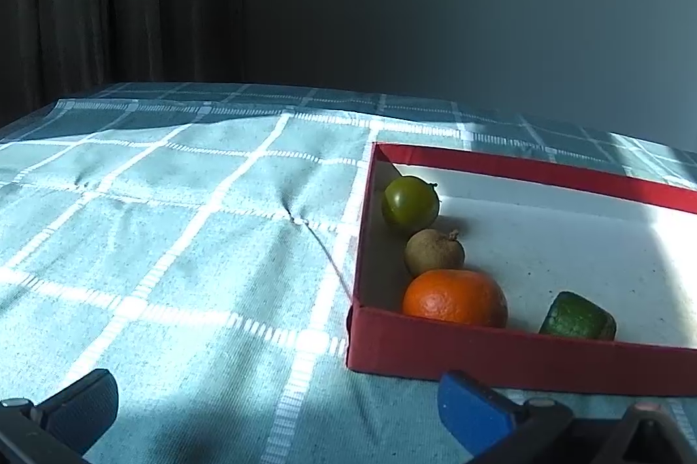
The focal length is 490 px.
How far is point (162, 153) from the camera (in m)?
0.395
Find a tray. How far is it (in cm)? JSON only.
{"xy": [645, 249], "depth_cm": 27.0}
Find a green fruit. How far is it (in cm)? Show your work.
Pixel: (409, 199)
Edge pixels: (383, 195), (437, 215)
Size in the image = sqrt((437 - 383)**2 + (215 - 195)**2) = 58 px
True size ~ 3.4 cm
Distance from the camera = focal length * true size / size in the image = 490 * 3.4 / 58 = 28.7 cm
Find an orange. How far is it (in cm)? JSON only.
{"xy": [460, 296], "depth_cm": 17.8}
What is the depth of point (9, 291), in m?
0.232
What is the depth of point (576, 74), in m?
0.912
